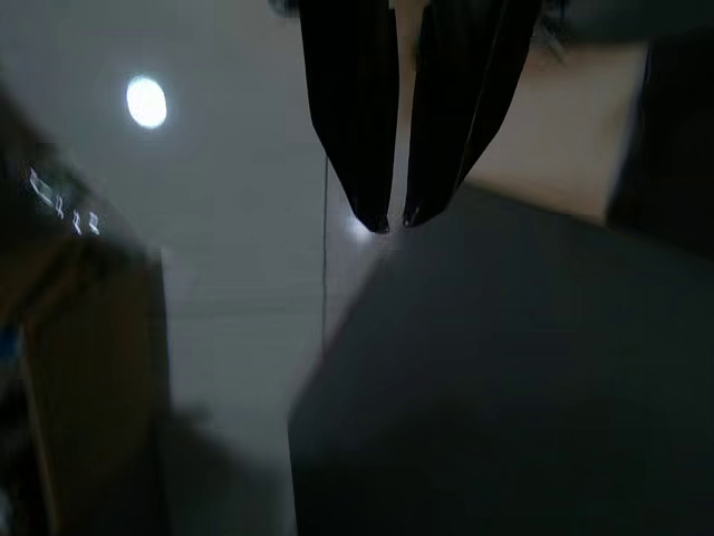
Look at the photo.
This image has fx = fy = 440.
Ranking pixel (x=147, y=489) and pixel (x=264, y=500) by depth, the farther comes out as pixel (x=264, y=500).
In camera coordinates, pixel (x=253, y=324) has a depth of 82.4 cm.
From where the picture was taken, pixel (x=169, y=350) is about 81.4 cm away.
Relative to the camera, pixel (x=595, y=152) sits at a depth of 82.7 cm.
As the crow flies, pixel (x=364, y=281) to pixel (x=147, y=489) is 52.0 cm.
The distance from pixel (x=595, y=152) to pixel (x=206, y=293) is 76.5 cm.
